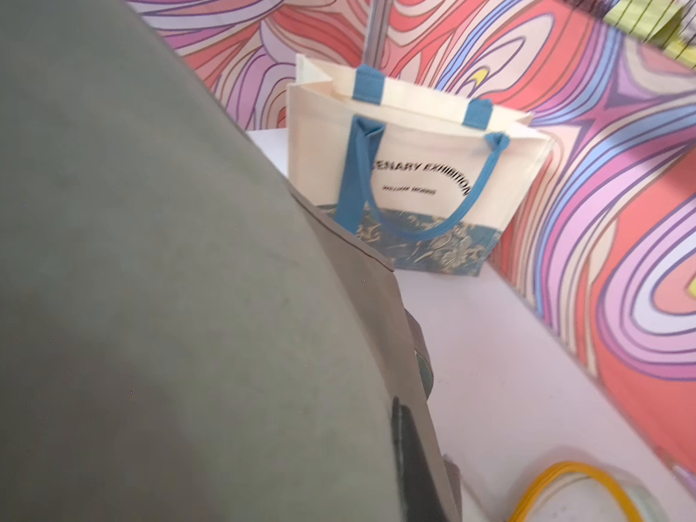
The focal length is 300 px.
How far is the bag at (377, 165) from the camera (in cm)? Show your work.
True size ≈ 34.3 cm
Edge pixels: (288, 140), (518, 205)
Size in pixels = sqrt((518 - 288)^2 + (205 - 140)^2) = 239 px
Depth = focal length * true size / size in pixels = 300 * 34.3 / 239 = 43.1 cm
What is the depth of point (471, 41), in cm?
55.2
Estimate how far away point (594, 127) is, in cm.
43.4
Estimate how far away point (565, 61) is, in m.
0.442
